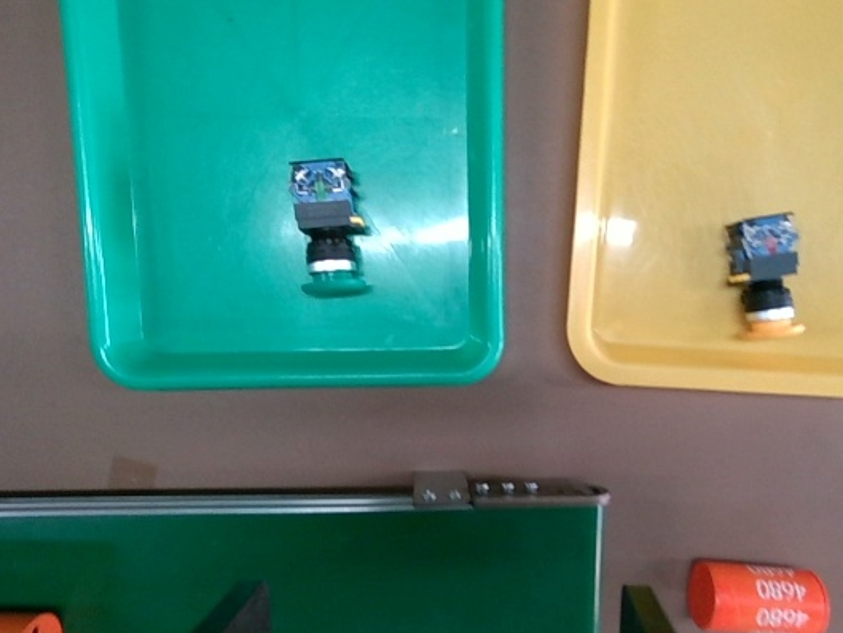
**Question:** Which side of the image should the orange cylinder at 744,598 move toward to become horizontally centred? Format: JSON
**Answer:** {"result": "left"}

**Question:** right or left: where does the green tray at 203,91 have to go to get to the orange cylinder? Format: JSON
**Answer:** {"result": "right"}

**Question:** in the picture, is the orange cylinder down or up relative to the green tray at 203,91? Format: JSON
**Answer:** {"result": "down"}

**Question:** fingertips past the orange cylinder after moving the gripper 0.5 m forward? Format: JSON
**Answer:** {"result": true}

